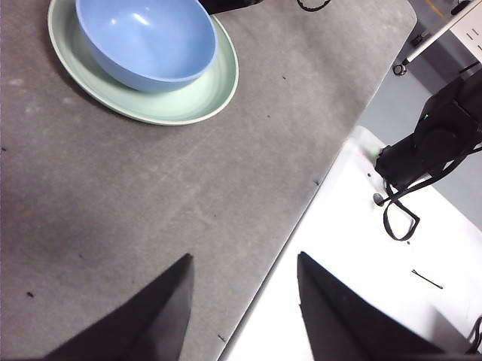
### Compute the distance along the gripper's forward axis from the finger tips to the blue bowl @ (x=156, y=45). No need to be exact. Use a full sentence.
Only counting the approach direction, the blue bowl @ (x=156, y=45) is forward of the fingertip plane by 0.32 meters.

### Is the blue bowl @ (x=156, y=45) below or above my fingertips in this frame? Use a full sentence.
In the frame, the blue bowl @ (x=156, y=45) is above the fingertips.

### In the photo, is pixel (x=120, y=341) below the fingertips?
Yes.

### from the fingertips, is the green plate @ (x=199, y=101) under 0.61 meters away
yes

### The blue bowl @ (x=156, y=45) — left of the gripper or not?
yes

